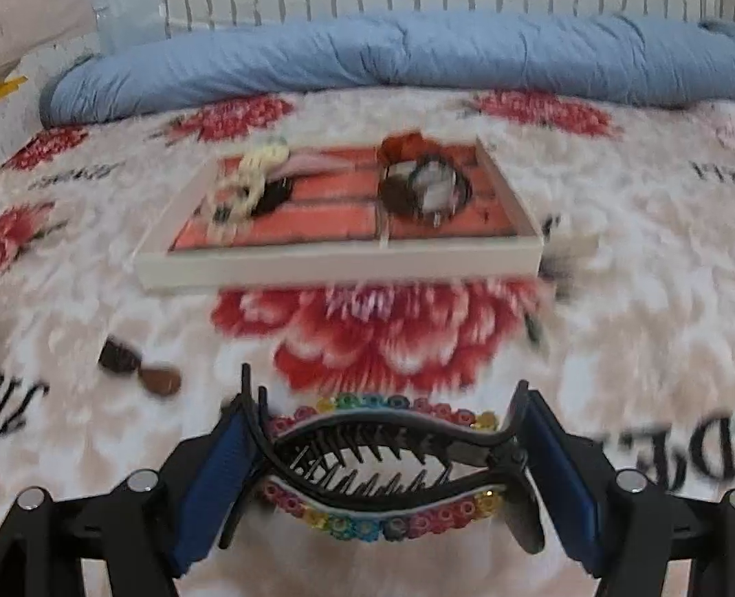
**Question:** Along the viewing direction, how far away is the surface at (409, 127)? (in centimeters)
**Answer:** 59.5 cm

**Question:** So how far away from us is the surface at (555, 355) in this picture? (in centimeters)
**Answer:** 26.1 cm

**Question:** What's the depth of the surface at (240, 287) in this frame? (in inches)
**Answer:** 13.0 in

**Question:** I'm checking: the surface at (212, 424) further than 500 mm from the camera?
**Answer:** no

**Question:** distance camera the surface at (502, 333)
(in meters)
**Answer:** 0.282 m

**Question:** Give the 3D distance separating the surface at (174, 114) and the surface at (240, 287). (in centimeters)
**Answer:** 71.3 cm

